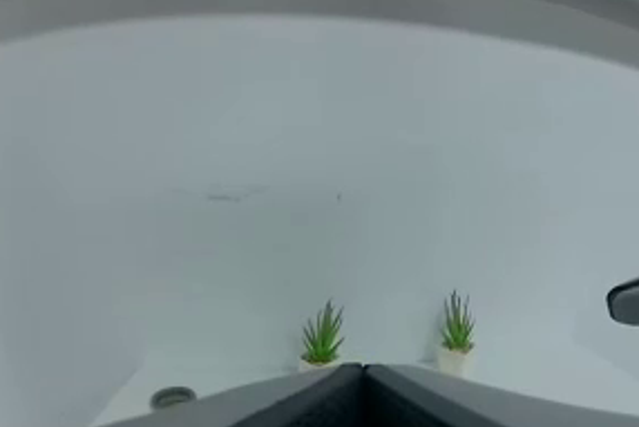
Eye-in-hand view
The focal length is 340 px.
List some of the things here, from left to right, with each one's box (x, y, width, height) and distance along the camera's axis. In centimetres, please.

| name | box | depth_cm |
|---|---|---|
| small green potted plant | [299, 300, 45, 71] | 48.2 |
| small green potted plant | [438, 291, 36, 87] | 52.9 |

